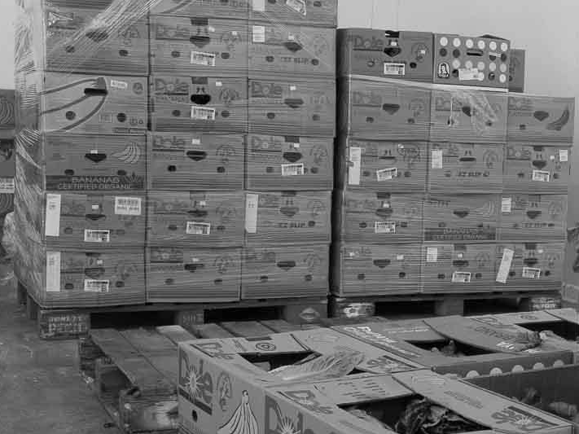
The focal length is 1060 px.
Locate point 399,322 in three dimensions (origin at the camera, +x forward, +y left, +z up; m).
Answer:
(3.74, -0.39, -0.38)

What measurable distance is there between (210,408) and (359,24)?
6.98 meters

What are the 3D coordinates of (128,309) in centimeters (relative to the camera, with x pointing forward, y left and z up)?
(551, 80, -47)

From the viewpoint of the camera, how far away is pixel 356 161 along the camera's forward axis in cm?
571

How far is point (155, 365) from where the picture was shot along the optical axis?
13.0 feet

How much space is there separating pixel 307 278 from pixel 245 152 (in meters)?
0.74

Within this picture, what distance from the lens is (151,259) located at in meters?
5.49

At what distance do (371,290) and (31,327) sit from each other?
1.77m

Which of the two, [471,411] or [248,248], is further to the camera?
[248,248]

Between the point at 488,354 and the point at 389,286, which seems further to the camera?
the point at 389,286

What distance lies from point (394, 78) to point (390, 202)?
0.67 meters

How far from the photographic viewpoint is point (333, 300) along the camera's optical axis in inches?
232

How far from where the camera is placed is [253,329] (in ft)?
15.9

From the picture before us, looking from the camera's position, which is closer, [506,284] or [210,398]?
[210,398]

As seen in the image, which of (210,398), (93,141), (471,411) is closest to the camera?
(471,411)

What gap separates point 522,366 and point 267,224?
8.95 feet

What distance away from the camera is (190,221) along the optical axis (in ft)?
18.0

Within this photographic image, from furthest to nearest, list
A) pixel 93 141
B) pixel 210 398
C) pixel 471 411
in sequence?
1. pixel 93 141
2. pixel 210 398
3. pixel 471 411

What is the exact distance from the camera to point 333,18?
5.70m

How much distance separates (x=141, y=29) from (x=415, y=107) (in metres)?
1.45

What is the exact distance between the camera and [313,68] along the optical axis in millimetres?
5639

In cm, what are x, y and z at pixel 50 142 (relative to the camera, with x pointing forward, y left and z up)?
(531, 111, 34)

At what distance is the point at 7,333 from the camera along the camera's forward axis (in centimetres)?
554
